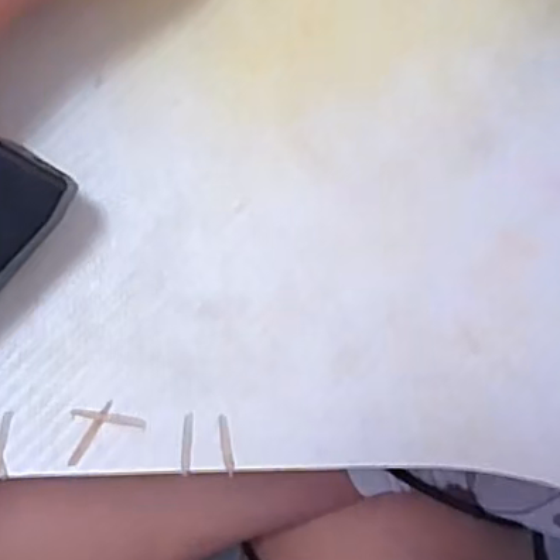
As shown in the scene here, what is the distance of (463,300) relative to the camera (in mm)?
269

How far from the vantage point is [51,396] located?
25.2 centimetres

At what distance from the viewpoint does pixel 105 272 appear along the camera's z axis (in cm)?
25.8

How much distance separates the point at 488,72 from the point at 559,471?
0.13 meters

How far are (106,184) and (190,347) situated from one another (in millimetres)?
61

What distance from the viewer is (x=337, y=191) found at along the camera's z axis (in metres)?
0.27

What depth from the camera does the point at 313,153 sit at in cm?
26.8

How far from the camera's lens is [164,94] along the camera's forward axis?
0.27m

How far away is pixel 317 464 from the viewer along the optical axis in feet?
0.85

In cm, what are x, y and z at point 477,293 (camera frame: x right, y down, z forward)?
(6.3, 0.3, 27.0)

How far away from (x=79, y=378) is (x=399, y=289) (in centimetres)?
10.7

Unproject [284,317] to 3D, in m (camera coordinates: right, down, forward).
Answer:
(0.001, 0.011, 0.262)

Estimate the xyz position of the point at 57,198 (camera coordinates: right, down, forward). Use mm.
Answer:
(-64, -23, 222)

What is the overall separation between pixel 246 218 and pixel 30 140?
7.7cm

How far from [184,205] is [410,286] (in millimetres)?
78

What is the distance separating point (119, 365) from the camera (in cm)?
25.6

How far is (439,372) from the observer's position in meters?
0.27
